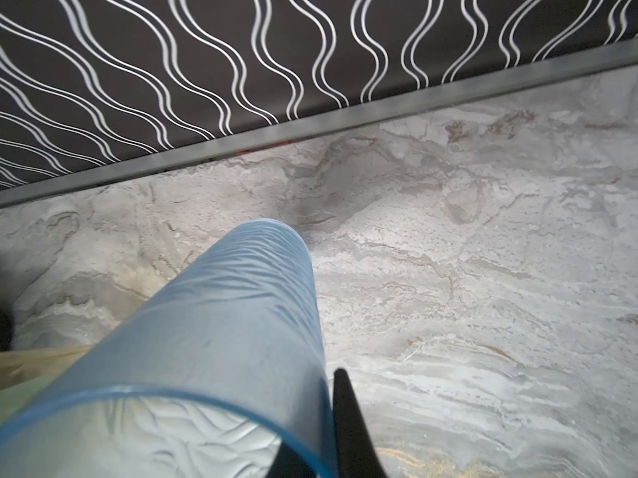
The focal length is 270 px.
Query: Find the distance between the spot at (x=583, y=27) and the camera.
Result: 21 cm
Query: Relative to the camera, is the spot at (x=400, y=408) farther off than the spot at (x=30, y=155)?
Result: Nope
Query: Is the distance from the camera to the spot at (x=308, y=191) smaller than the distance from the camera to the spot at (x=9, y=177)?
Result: Yep
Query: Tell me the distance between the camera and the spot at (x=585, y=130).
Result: 21 cm
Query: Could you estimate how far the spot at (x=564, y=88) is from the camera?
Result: 22 cm
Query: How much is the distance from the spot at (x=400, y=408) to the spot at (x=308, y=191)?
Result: 19 cm
